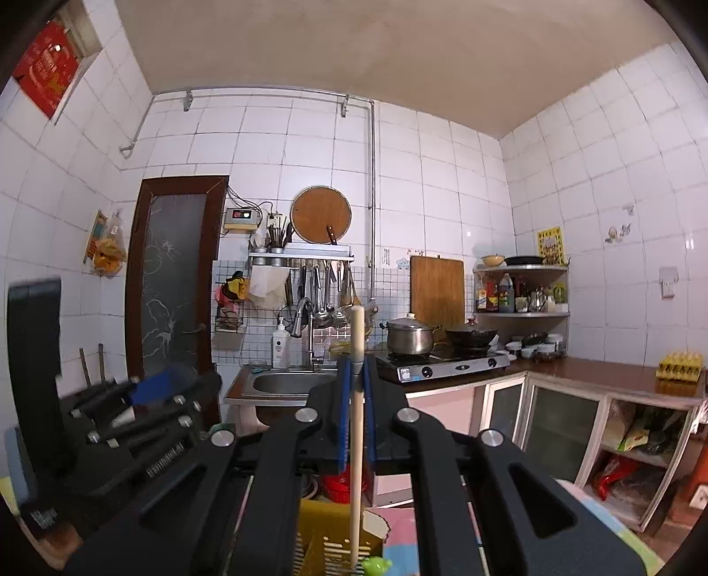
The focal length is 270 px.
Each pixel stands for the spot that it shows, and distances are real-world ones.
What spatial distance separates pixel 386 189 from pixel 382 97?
81.4 cm

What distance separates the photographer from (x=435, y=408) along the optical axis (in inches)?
45.84

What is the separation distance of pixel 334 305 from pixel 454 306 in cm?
84.1

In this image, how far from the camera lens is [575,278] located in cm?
145.0

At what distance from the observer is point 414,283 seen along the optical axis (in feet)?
5.637

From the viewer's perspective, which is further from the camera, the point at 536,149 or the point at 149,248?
the point at 536,149

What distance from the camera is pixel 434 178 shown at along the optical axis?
6.052 ft

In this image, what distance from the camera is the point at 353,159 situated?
5.510 ft

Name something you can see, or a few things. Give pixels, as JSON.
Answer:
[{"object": "yellow basket", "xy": [325, 536]}, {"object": "wooden chopstick", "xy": [355, 479]}]

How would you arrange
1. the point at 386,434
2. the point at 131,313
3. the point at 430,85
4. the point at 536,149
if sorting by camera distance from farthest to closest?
the point at 536,149
the point at 430,85
the point at 131,313
the point at 386,434

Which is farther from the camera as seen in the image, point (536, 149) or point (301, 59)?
point (536, 149)

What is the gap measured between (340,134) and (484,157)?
1301 millimetres

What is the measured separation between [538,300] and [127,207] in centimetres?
280.8

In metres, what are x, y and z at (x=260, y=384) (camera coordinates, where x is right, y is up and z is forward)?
(-0.415, -0.413, 1.102)

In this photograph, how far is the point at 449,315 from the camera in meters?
1.771

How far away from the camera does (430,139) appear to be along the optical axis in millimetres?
1870

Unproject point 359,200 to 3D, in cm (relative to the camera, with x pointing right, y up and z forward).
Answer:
(3.1, 57.7, 167.2)

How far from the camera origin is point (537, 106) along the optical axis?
1.476 m
